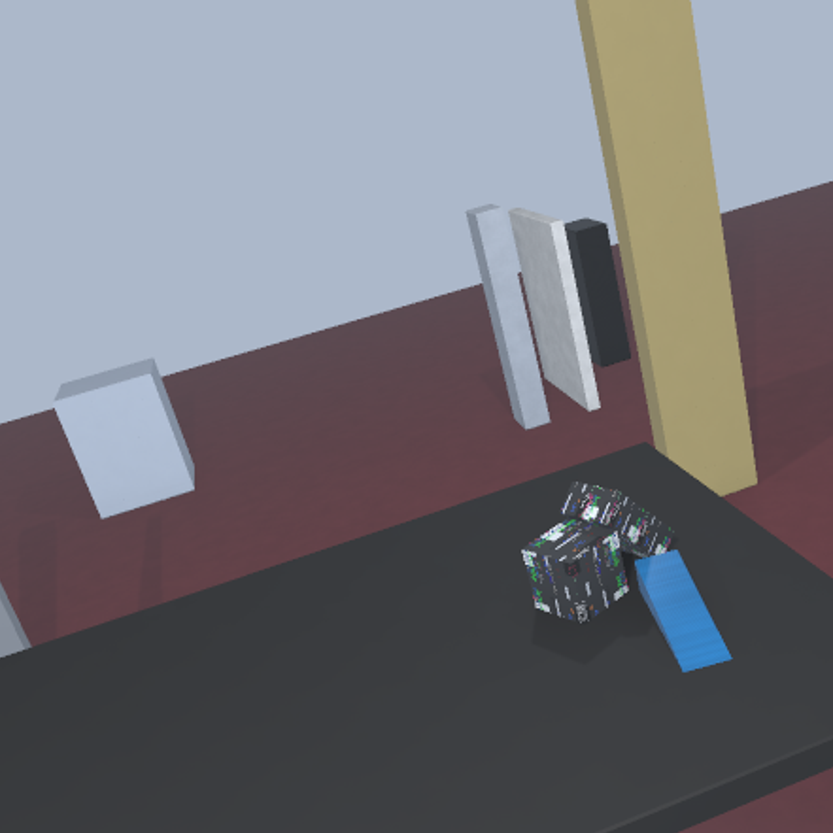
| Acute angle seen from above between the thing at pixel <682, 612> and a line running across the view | 87 degrees |
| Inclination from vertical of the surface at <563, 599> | 0 degrees |
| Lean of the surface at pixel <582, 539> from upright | 89 degrees |
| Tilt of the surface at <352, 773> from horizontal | 0 degrees |
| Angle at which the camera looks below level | 19 degrees |
